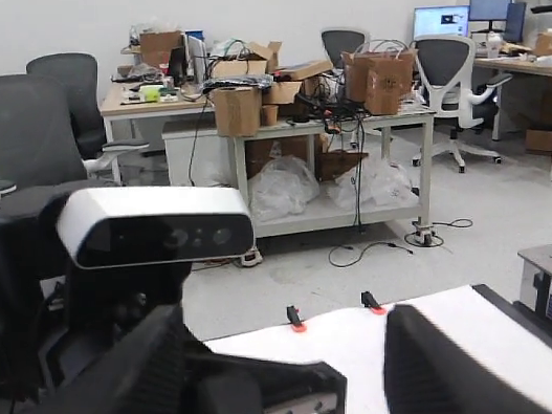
Estimate the camera's range to the spot at pixel (246, 279). I need it in m. No need to be exact. Leave out the unit. Answer: 2.2
What depth does the camera see the spot at pixel (492, 200) at (m)? No need to be exact. Leave out the unit. Answer: 2.8
distance from camera to the spot at pixel (391, 233) (m)? No need to be exact. Leave out the unit. Answer: 2.5
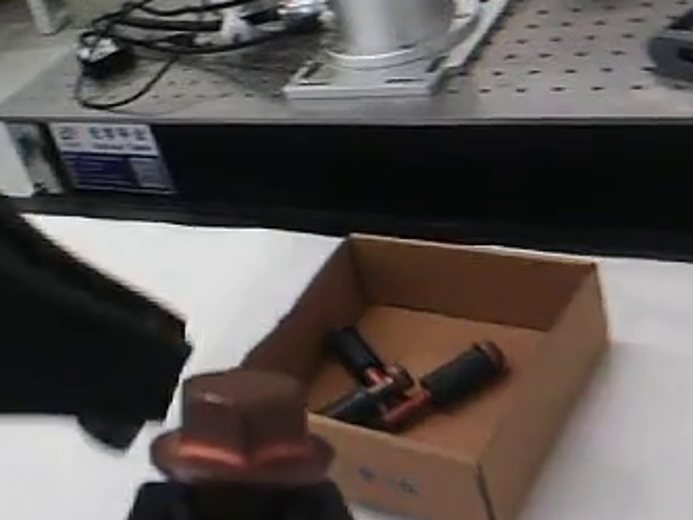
Estimate the camera's range to the spot at pixel (623, 32). I need it in m. No need to be exact. Leave out the unit. Answer: 0.8
What depth does the camera see the spot at pixel (115, 96) at (m)? No need to be exact. Leave out the unit. Answer: 0.9
distance from camera to the spot at pixel (550, 360) (m)? No need to be exact. Leave out the unit. Answer: 0.5
